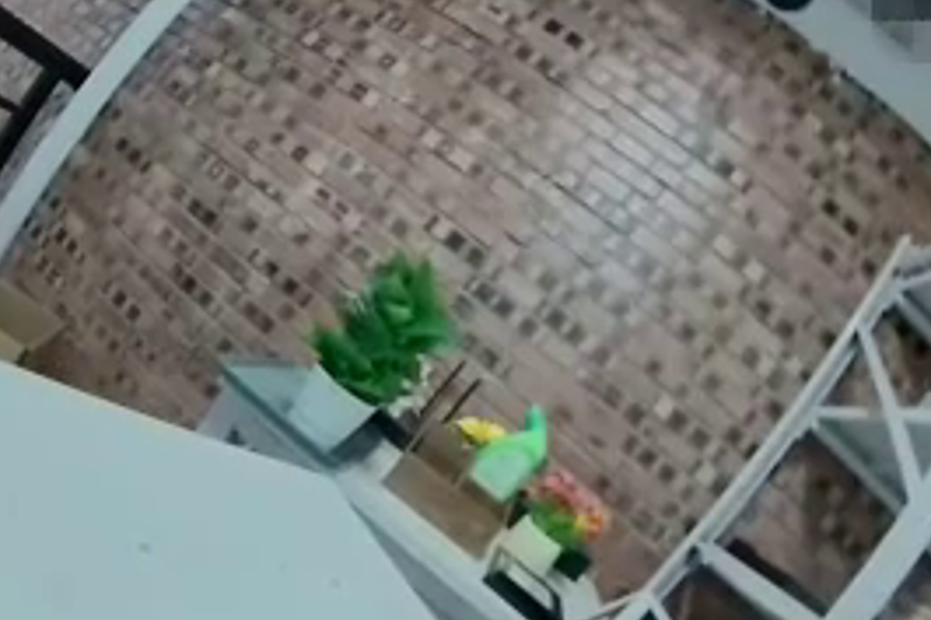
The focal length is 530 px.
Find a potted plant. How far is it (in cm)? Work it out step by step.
Location: (379, 345)
Opposite edges: (296, 426), (435, 287)
Span in pixels = √((435 − 296)² + (426 − 287)²) = 197 px
Real span ≈ 25.3 cm
Depth = focal length × real span ÷ span in pixels = 530 × 25.3 ÷ 197 = 68.1 cm
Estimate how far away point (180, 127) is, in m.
1.392
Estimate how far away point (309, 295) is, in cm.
132.3
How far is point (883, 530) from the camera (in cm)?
107.6
